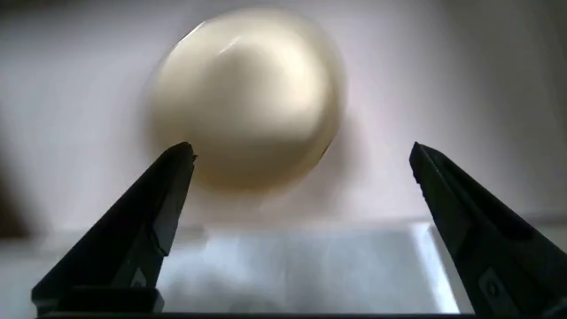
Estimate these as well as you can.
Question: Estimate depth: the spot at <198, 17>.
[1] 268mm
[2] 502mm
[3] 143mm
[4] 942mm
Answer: 1

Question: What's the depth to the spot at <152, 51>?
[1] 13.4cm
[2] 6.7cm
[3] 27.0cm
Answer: 3

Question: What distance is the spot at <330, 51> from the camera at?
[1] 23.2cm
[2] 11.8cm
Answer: 1

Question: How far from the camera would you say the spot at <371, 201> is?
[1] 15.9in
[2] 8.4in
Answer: 2

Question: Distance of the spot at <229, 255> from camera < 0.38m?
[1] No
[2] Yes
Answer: 1

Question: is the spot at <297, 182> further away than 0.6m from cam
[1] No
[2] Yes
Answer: 1

